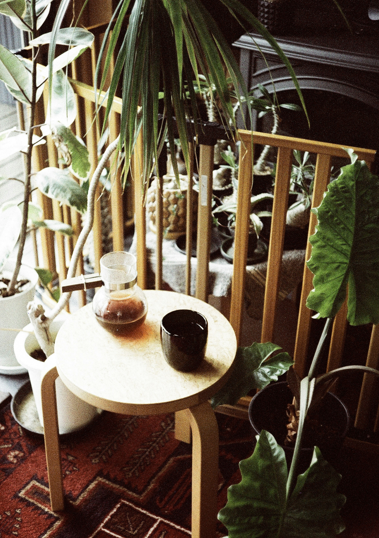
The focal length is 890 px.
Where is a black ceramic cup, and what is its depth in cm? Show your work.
Location: (184, 339)
Endpoints: (184, 310), (184, 371)
Size in the image = 371 − 310 = 61 px
Actual size ≈ 10.6 cm
Distance from the camera = focal length × actual size / size in the image = 890 × 10.6 / 61 = 154.7 cm
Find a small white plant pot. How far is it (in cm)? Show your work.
Location: (64, 397)
Endpoints: (21, 332), (78, 429)
Size in the image = √((78 − 21)² + (429 − 332)²) = 113 px
Actual size ≈ 24.4 cm
Distance from the camera = focal length × actual size / size in the image = 890 × 24.4 / 113 = 192.2 cm
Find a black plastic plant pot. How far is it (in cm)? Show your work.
Location: (312, 432)
Endpoints: (250, 403), (342, 440)
Size in the image = √((342 − 250)² + (440 − 403)²) = 99 px
Actual size ≈ 19.9 cm
Distance from the camera = focal length × actual size / size in the image = 890 × 19.9 / 99 = 178.9 cm
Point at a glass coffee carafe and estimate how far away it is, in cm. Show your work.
Location: (120, 294)
Endpoints: (117, 252), (121, 332)
Size in the image = √((121 − 117)² + (332 − 252)²) = 80 px
Actual size ≈ 14.4 cm
Distance from the camera = focal length × actual size / size in the image = 890 × 14.4 / 80 = 160.2 cm
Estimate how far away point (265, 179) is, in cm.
206.0
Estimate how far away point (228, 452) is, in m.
1.934
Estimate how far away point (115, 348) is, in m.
1.618
